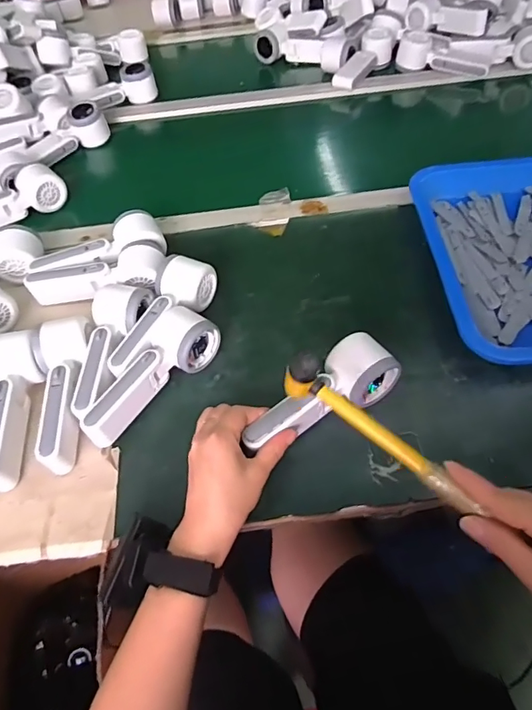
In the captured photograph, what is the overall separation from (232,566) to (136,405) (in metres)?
0.330

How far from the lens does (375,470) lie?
1.424 feet

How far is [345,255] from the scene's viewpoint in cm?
60.9

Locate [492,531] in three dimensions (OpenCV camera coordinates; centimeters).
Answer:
(15.6, 12.2, 32.3)

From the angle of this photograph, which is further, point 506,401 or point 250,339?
point 250,339

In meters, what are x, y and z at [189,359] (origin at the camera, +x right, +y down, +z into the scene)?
(-0.081, 0.004, 0.488)

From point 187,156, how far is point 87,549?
83.2 cm

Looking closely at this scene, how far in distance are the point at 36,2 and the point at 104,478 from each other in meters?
1.069

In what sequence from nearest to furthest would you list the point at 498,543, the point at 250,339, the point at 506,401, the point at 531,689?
the point at 498,543 < the point at 506,401 < the point at 250,339 < the point at 531,689

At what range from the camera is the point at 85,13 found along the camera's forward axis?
4.178 feet

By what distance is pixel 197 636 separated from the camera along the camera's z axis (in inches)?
13.86

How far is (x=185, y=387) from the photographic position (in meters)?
0.502

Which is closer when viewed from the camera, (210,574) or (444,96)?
(210,574)

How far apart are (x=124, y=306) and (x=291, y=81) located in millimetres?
710

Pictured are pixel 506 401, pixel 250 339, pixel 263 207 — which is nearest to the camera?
pixel 506 401

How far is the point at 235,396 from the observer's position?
499mm

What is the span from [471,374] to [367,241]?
0.229 metres

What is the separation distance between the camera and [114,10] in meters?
1.261

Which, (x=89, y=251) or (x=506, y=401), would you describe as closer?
(x=506, y=401)

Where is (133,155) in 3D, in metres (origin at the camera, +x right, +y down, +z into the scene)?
(-0.270, -0.406, 0.951)

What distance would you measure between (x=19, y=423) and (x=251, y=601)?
0.402 metres

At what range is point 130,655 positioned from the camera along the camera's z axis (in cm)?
33.1

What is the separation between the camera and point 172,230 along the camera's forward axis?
645mm
